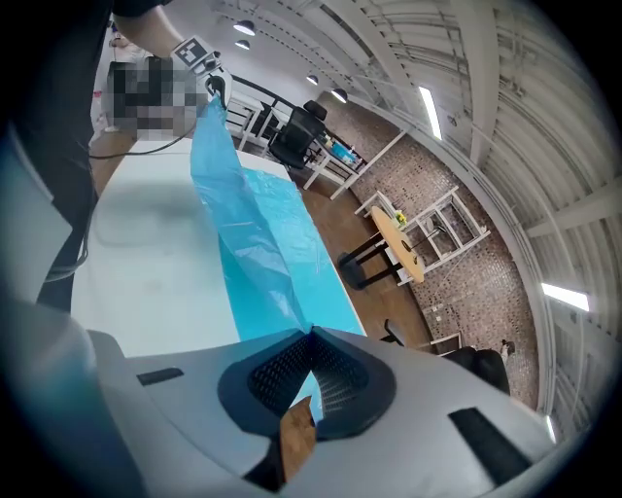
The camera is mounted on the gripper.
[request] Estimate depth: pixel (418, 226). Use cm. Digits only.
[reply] 292
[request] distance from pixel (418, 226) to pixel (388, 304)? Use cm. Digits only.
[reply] 206
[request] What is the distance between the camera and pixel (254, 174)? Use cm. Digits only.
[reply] 47
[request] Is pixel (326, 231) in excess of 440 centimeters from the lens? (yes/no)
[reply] no
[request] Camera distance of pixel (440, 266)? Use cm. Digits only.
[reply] 256
